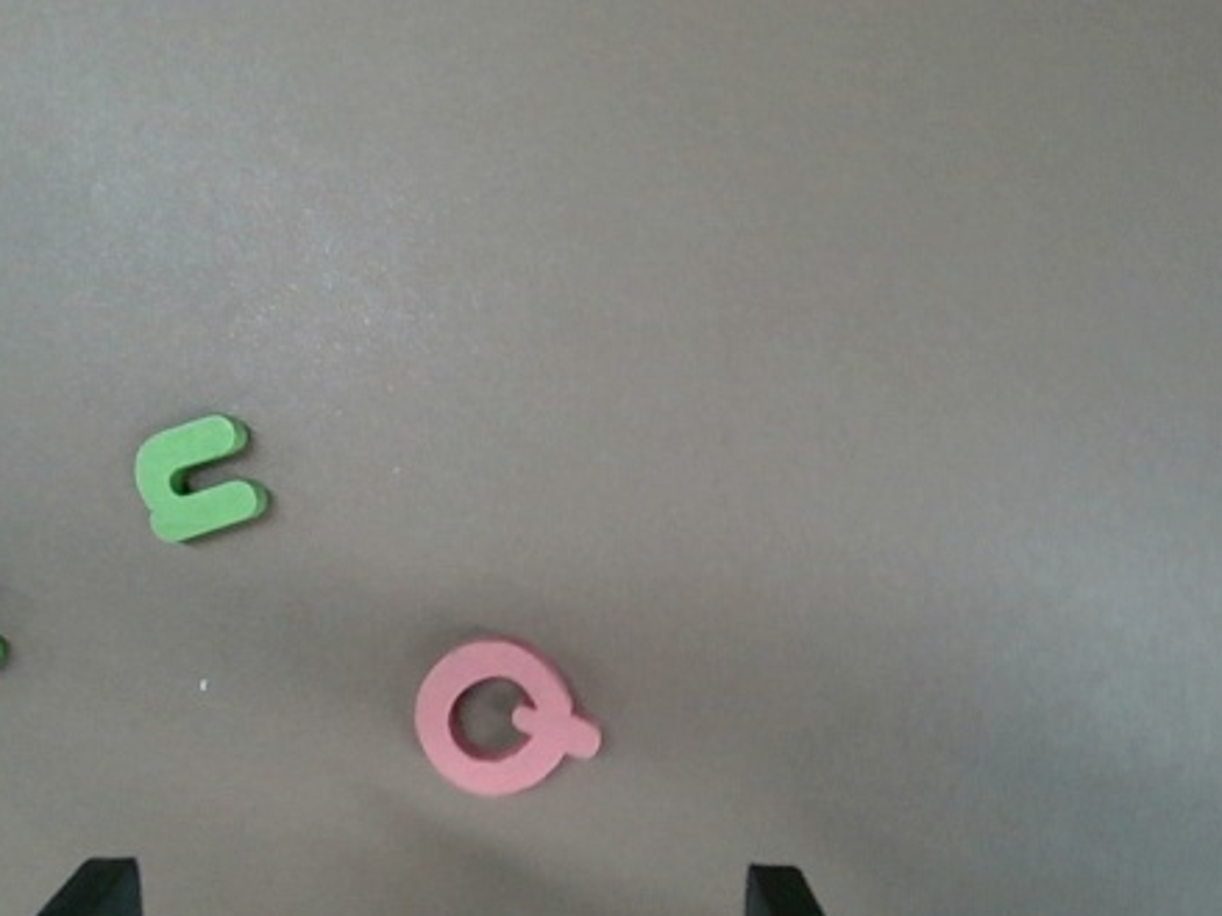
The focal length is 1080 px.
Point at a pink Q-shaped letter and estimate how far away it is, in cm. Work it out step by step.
Position in the image: (546, 719)
Endpoints: (426, 752), (566, 682)
Span in the image = √((566 - 426)² + (752 - 682)²) = 157 px
Real span ≈ 3.3 cm
Depth = focal length × real span / span in the image = 1080 × 3.3 / 157 = 22.7 cm
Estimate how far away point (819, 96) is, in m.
0.22
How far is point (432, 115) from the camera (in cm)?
22.8
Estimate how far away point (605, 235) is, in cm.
22.7
